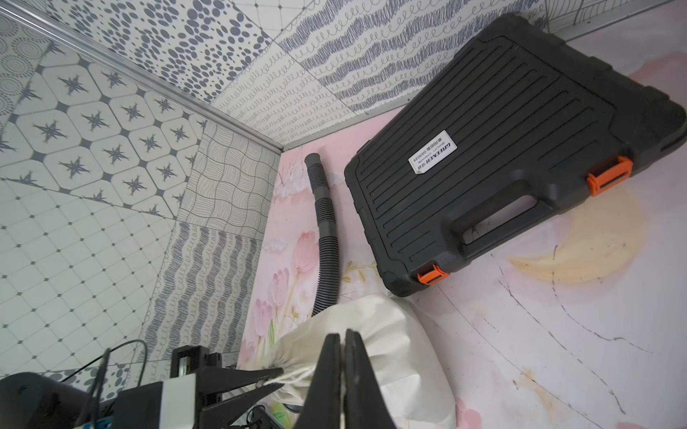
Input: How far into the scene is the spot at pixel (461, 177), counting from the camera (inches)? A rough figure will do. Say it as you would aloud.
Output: Thirteen inches.
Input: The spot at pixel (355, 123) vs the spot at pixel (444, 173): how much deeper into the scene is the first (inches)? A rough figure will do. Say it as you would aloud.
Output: Twelve inches.
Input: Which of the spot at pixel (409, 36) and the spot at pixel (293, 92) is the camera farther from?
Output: The spot at pixel (293, 92).
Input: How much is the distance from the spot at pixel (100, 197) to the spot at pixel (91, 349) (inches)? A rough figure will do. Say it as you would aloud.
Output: Thirteen inches.
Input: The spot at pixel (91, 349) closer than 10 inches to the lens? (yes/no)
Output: No.
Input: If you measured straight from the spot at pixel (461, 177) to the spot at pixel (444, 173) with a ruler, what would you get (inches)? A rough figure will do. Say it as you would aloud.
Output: One inch.
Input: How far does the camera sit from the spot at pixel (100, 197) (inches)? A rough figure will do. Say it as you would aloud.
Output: Twenty-three inches.
